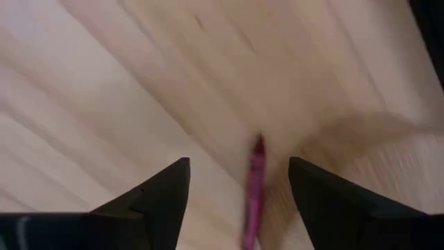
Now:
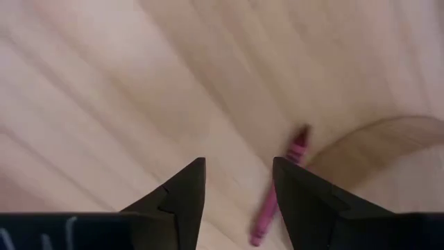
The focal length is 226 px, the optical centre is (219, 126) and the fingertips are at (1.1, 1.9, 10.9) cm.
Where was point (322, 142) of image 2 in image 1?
[284, 149]
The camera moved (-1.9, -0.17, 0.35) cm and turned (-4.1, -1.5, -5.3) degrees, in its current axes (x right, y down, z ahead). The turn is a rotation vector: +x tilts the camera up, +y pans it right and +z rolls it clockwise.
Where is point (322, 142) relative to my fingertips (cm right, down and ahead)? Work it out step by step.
Same point in image 1: (284, 149)
Lens distortion: small
Corrected for the turn = (284, 149) rotated by (4.1, 1.5, 5.3) degrees = (288, 139)
Shift in x = 288 - 322 = -34 px
Pixels from centre = 288 - 219 = 69 px
Depth = (focal length * move right - pixels from centre * move ahead) / shift = (226 * (-1.9) - 69 * 0.35) / (-34) = (-429.4 - 24.15) / (-34) = -453.55 / (-34) = 13.3 cm
Right of the camera = (x - centre x) * depth / focal length = (322 - 219) * 13.3 / 226 = 6.1 cm
Down from the camera = (y - centre y) * depth / focal length = (142 - 126) * 13.3 / 226 = 0.9 cm
From the fingertips = (right, down, depth) - fingertips = (6.1, 0.9, 13.3) - (1.1, 1.9, 10.9) = (5.0, -1.0, 2.4) cm
Would closing now pinch that exact spot? no
